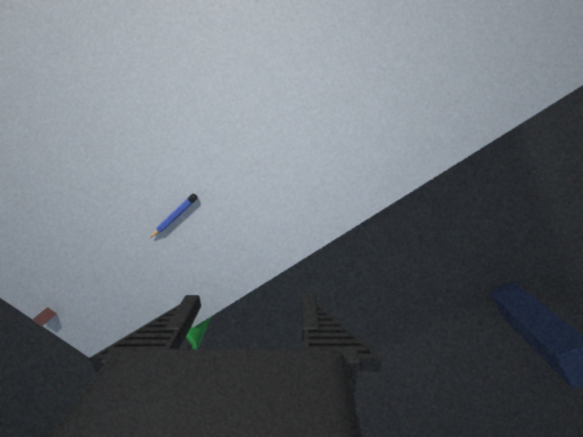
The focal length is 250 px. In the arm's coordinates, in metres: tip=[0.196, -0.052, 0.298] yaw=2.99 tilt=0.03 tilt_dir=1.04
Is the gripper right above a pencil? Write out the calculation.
Pencil: at (175, 214)
Where the gripper would land: (278, 190)
Error right in the image ~ -0.151 m
Error up in the image ~ -0.029 m
Image right, in the arm's axes = (cos(yaw), sin(yaw)) = (cos(2.99), sin(2.99)) = (-0.989, 0.151)
Image up, in the arm's axes = (-sin(yaw), cos(yaw)) = (-0.151, -0.989)
Move = error right * image right + error up * image up = -0.151 * (-0.989, 0.151) + (-0.029) * (-0.151, -0.989) = (0.154, 0.006) m
Goal = tip + move = (0.196, -0.052) + (0.154, 0.006) = (0.350, -0.046) m
Length of the move = sqrt(0.154**2 + 0.006**2) = 0.154 m
Lined up (within 0.02 m)? 0.154 >= 0.02, so no
